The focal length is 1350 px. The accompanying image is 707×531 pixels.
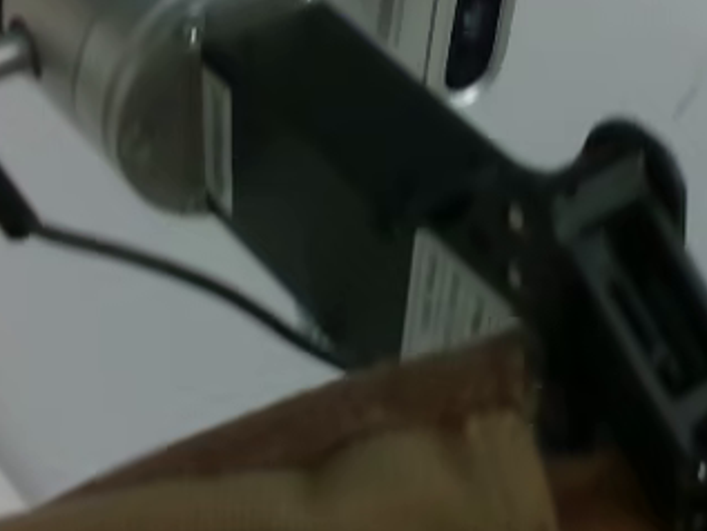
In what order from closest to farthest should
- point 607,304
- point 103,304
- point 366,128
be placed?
point 607,304, point 366,128, point 103,304

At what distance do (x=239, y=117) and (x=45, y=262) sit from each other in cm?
51.5

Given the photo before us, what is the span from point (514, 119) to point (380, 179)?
0.545 metres

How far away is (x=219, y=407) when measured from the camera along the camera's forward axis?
0.813m

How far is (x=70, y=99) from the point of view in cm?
29.2

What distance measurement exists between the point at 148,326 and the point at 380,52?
1.784 feet

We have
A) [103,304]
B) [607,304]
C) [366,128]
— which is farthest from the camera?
[103,304]

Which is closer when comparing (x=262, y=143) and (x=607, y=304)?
(x=607, y=304)

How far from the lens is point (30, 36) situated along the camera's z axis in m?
0.296

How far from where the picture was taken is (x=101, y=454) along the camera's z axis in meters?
0.813

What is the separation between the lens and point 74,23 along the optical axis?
0.282m

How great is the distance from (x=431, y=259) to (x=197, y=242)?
0.526 m

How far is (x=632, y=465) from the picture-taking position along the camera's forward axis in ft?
0.688

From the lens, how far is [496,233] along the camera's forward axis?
222 mm

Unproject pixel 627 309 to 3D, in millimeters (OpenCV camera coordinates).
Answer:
(42, 7, 206)

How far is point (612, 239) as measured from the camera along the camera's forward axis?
210 mm

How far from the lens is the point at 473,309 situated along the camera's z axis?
230 millimetres

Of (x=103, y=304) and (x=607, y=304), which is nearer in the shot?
(x=607, y=304)

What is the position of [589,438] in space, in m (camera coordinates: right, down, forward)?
(0.038, 0.028, 0.216)

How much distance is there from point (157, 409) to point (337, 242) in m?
0.563

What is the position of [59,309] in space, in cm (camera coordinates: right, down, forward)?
(-16.4, 2.5, 77.8)

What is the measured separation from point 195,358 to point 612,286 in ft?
2.002
